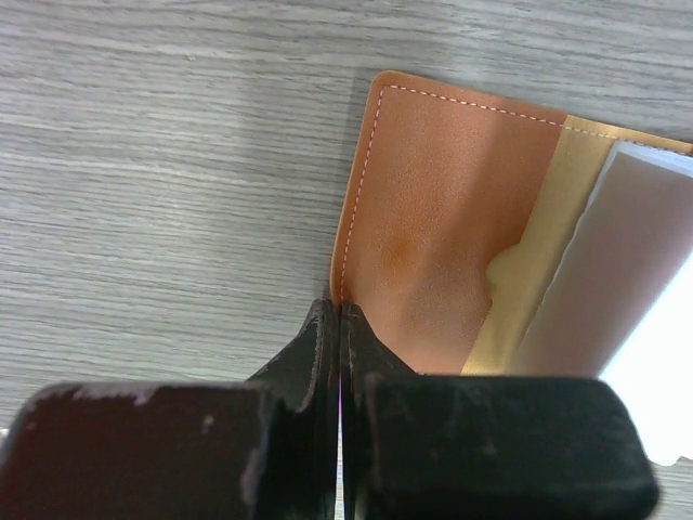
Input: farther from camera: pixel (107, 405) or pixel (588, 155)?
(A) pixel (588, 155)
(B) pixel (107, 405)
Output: (A)
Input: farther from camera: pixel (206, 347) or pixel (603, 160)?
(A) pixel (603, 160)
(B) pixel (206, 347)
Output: (B)
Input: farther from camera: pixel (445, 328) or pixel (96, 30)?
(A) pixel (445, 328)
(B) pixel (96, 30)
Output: (A)
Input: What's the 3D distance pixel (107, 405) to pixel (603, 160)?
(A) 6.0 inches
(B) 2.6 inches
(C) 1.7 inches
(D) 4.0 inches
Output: (A)
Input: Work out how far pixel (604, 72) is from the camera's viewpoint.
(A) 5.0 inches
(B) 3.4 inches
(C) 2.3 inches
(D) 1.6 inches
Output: (A)
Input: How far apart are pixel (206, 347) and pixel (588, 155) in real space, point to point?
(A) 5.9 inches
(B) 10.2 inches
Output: (A)
